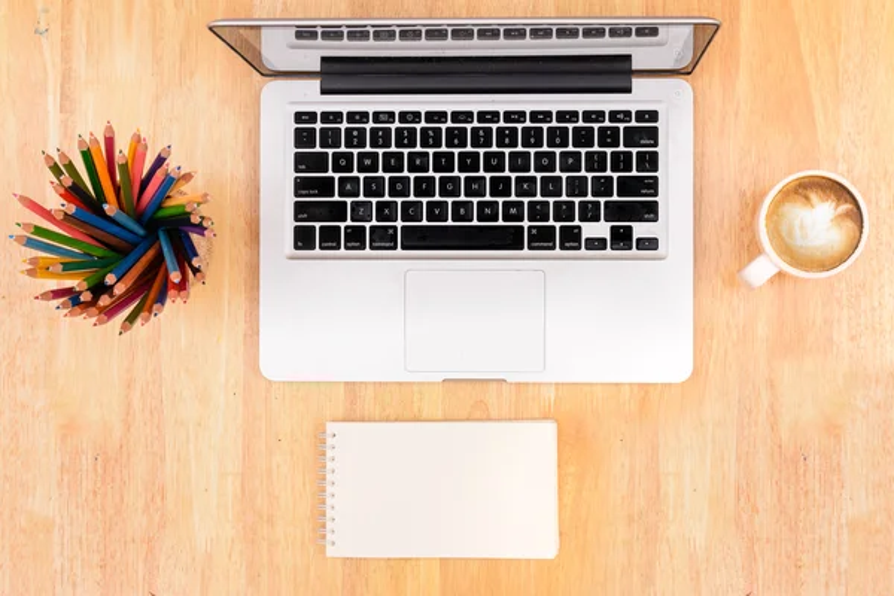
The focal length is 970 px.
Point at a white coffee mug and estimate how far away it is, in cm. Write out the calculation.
Position in the image: (775, 260)
Endpoints: (742, 280), (856, 189)
Size in the image = √((856 - 742)² + (280 - 189)²) = 146 px
Physical size ≈ 10.8 cm
Distance = focal length · physical size / size in the image = 970 · 10.8 / 146 = 71.8 cm
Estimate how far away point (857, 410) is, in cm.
74.4
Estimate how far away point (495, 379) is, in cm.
73.8
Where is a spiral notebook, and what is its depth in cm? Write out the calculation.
Position in the image: (440, 489)
Endpoints: (324, 492), (556, 489)
Size in the image = √((556 - 324)² + (492 - 489)²) = 232 px
Physical size ≈ 17.8 cm
Distance = focal length · physical size / size in the image = 970 · 17.8 / 232 = 74.4 cm
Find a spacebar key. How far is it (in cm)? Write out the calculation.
Position in the image: (462, 237)
Endpoints: (401, 237), (523, 237)
Size in the image = 523 - 401 = 122 px
Physical size ≈ 9.2 cm
Distance = focal length · physical size / size in the image = 970 · 9.2 / 122 = 73.1 cm
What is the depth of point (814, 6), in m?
0.745
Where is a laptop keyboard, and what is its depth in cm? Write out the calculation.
Position in the image: (479, 182)
Endpoints: (294, 182), (660, 182)
Size in the image = 660 - 294 = 366 px
Physical size ≈ 27.5 cm
Distance = focal length · physical size / size in the image = 970 · 27.5 / 366 = 72.9 cm
